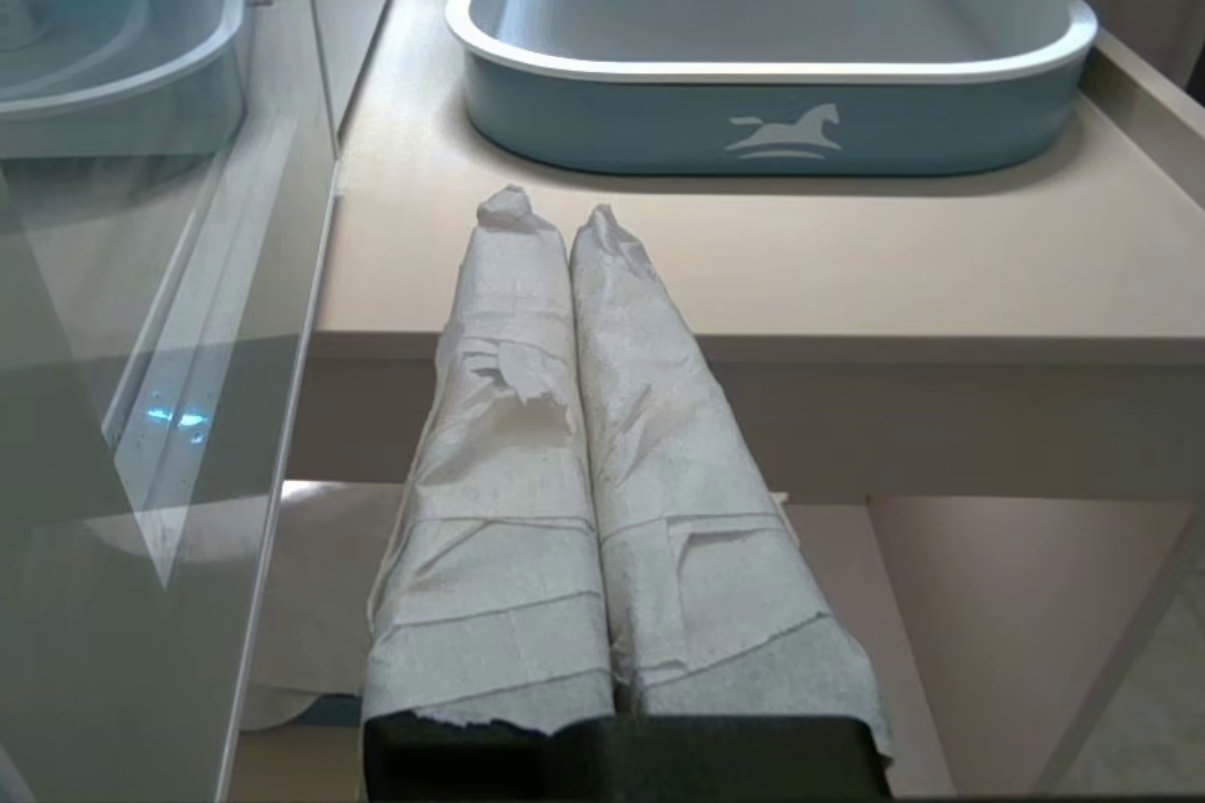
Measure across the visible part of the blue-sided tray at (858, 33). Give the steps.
Real size ≈ 33.3 cm
Endpoints: (450, 33), (1098, 33)
Size in pixels = 1098 - 450 = 648 px
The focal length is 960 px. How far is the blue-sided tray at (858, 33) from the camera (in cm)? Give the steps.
Depth = focal length × real size / size in pixels = 960 × 33.3 / 648 = 49.3 cm
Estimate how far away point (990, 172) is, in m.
0.49
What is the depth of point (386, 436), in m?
0.45
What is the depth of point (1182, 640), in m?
1.29
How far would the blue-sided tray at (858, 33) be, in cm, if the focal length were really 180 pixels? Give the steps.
Depth = focal length × real size / size in pixels = 180 × 33.3 / 648 = 9.2 cm
